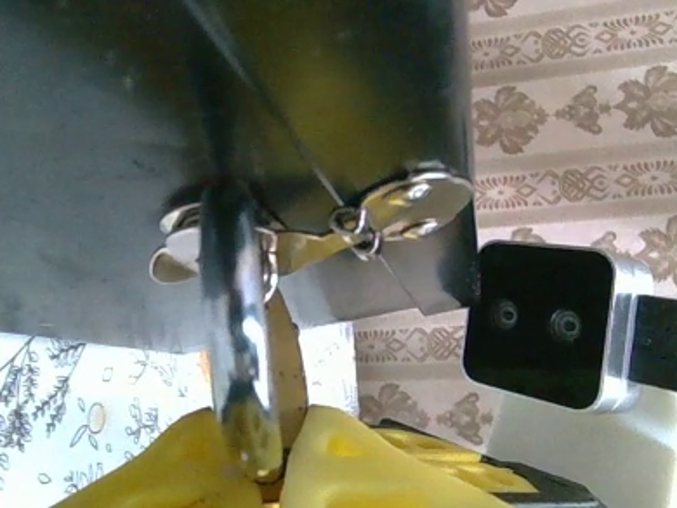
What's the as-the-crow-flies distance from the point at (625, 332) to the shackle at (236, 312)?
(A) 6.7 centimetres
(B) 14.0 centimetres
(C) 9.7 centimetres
(B)
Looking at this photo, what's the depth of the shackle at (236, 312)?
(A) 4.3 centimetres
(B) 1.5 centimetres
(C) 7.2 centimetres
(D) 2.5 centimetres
(C)
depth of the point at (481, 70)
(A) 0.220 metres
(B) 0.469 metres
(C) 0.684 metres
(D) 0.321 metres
(C)
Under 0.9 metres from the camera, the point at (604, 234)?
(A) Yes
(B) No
(A)
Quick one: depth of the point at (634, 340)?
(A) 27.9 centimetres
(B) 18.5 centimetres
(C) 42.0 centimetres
(B)
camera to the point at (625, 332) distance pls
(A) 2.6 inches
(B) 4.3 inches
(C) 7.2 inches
(C)
